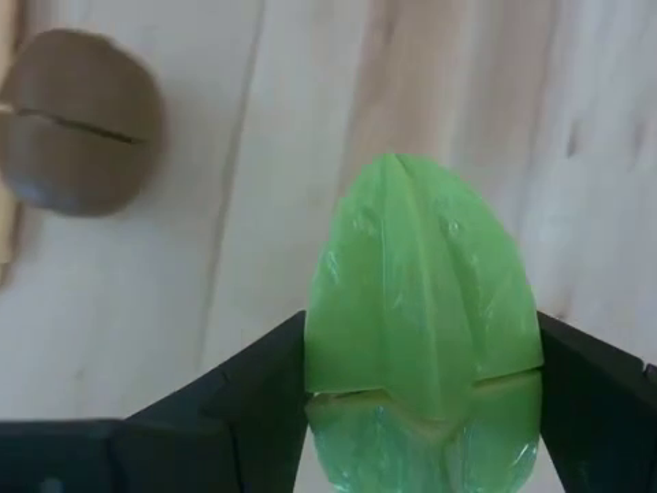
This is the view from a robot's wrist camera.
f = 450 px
pixel (418,104) depth (from camera)	18.3cm.
pixel (89,56) distance from viewpoint	15.5cm.
distance camera to pixel (591,167)	17.5cm.
depth to pixel (327,469)	9.2cm.
pixel (201,243) distance from lens	19.3cm.
pixel (634,464) distance from viewpoint	6.1cm.
distance pixel (634,464) to pixel (89,56)	18.1cm.
Euclidean pixel (418,104)–pixel (591,167)	7.7cm.
